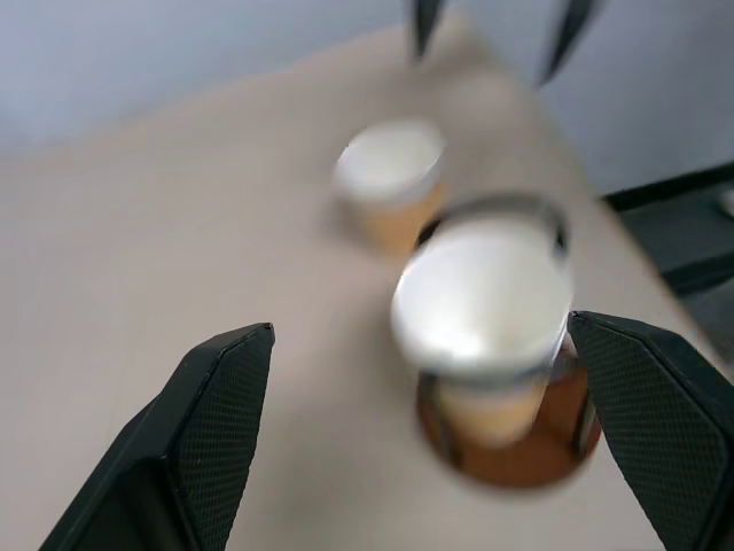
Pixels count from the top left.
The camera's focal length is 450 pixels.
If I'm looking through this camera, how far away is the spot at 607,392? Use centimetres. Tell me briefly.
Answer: Roughly 8.8 cm.
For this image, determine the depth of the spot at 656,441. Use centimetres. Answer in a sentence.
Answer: It's roughly 7.1 cm from the lens.
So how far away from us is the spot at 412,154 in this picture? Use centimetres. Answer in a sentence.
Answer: The camera is 31.4 cm from the spot at 412,154.
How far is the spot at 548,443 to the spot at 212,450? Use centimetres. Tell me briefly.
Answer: Best guess: 21.9 cm.
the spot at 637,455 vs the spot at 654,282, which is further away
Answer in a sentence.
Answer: The spot at 654,282 is the farther one.
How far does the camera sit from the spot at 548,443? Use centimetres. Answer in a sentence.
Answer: The spot at 548,443 sits about 24.0 cm away.
